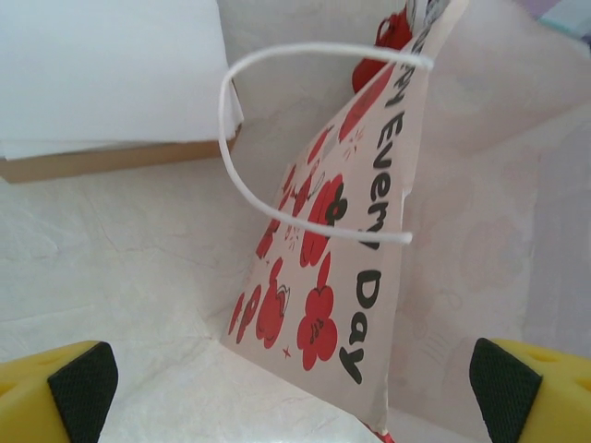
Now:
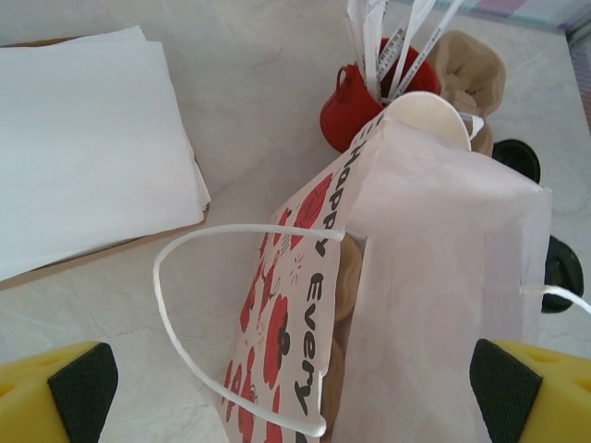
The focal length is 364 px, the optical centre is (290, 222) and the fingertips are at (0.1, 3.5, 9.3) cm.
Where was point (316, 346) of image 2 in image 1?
[392, 179]
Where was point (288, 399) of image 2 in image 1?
[345, 255]
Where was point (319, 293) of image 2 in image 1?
[397, 129]
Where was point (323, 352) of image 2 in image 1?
[405, 176]
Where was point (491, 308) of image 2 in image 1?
[545, 220]
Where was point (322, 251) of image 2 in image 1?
[399, 99]
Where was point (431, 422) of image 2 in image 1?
[466, 344]
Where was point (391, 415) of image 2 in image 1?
[416, 348]
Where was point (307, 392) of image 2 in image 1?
[379, 226]
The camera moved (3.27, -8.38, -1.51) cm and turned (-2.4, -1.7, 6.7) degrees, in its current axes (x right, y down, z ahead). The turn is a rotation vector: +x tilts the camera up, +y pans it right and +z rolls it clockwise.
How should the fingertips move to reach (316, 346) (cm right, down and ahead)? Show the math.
Same point in image 1: (392, 179)
Lens distortion: small
With the camera's turn undone = (392, 179) rotated by (2.4, 1.7, -6.7) degrees = (398, 151)
Disparity in y = 151 - 346 = -195 px
Pixels from centre = 151 - 222 = -71 px
Depth = (focal length * move down - pixels from centre * move ahead) / disparity = (364 * (-8.38) - (-71) * (-1.51)) / (-195) = (-3050.32 - 107.21) / (-195) = -3157.53 / (-195) = 16.2 cm
Right of the camera = (x - centre x) * depth / focal length = (316 - 290) * 16.2 / 364 = 1.2 cm
Down from the camera = (y - centre y) * depth / focal length = (346 - 222) * 16.2 / 364 = 5.5 cm
Offset = (right, down, depth) - fingertips = (1.2, 5.5, 16.2) - (0.1, 3.5, 9.3) = (1.1, 2.0, 6.9) cm
Is that point where the fingertips would close? no
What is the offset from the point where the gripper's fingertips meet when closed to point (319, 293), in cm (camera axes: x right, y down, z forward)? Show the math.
Same point in image 1: (397, 129)
Lens distortion: small
With the camera's turn undone = (397, 129) rotated by (2.4, 1.7, -6.7) degrees = (397, 99)
Disparity in y = 99 - 293 = -194 px
Pixels from centre = 99 - 222 = -123 px
Depth = (focal length * move down - pixels from centre * move ahead) / disparity = (364 * (-8.38) - (-123) * (-1.51)) / (-194) = (-3050.32 - 185.73) / (-194) = -3236.05 / (-194) = 16.7 cm
Right of the camera = (x - centre x) * depth / focal length = (319 - 290) * 16.7 / 364 = 1.3 cm
Down from the camera = (y - centre y) * depth / focal length = (293 - 222) * 16.7 / 364 = 3.3 cm
Offset = (right, down, depth) - fingertips = (1.3, 3.3, 16.7) - (0.1, 3.5, 9.3) = (1.2, -0.2, 7.4) cm
Is that point where the fingertips would close? no
